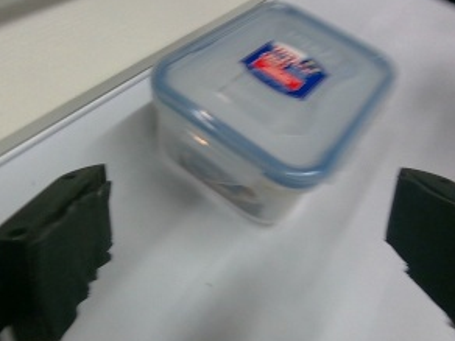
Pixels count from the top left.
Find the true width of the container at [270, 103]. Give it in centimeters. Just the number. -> 8.9
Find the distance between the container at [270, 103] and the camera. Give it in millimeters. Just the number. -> 149
